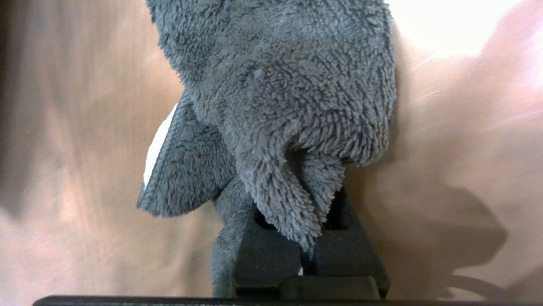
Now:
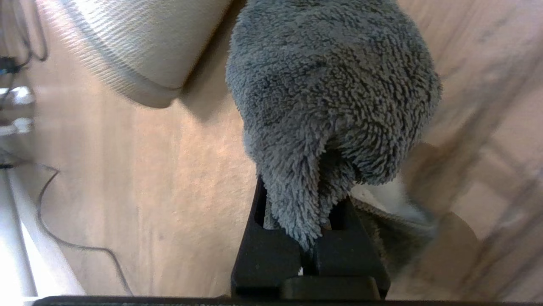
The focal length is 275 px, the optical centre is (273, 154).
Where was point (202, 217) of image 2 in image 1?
out of view
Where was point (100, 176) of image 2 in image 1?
out of view
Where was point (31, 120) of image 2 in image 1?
out of view
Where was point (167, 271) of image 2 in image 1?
out of view
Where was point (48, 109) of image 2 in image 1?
out of view
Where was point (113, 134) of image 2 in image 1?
out of view
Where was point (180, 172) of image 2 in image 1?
out of view
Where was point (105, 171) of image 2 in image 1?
out of view
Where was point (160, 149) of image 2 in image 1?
out of view
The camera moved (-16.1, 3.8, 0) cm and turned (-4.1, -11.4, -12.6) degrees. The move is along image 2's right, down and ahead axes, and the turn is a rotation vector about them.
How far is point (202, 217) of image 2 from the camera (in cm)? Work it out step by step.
In image 1: out of view, so can't triangulate
Depth by eye ≈ 37.2 cm
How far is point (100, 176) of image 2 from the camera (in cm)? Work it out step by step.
In image 1: out of view, so can't triangulate
Depth by eye ≈ 60.0 cm
